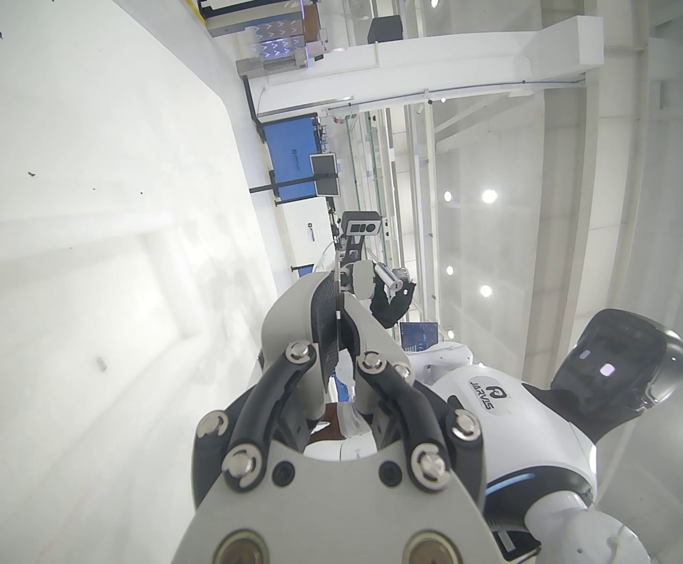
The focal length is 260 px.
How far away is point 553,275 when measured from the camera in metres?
4.148

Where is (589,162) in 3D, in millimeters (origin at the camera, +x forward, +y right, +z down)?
(3440, 3756, -1887)

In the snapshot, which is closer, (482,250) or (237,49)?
(237,49)

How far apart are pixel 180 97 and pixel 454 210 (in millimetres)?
5462

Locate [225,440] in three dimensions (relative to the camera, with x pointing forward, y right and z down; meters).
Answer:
(0.069, -0.030, 0.042)

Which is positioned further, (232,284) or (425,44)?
(425,44)

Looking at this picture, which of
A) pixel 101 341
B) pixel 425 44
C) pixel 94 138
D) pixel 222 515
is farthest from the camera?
pixel 425 44

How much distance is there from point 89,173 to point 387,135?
5.848 meters

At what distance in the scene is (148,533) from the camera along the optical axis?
0.205m

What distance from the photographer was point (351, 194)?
18.548ft

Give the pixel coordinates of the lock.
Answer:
(387, 277)

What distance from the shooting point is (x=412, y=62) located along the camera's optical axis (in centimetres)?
346.6

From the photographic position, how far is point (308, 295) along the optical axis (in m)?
0.115

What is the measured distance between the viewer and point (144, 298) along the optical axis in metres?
0.267

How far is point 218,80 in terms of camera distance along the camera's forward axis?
284.5 cm

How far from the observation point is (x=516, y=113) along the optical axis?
3753 mm

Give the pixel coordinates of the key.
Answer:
[338, 290]

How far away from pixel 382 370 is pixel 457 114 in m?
5.679

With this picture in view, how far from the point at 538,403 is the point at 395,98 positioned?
458.1 centimetres
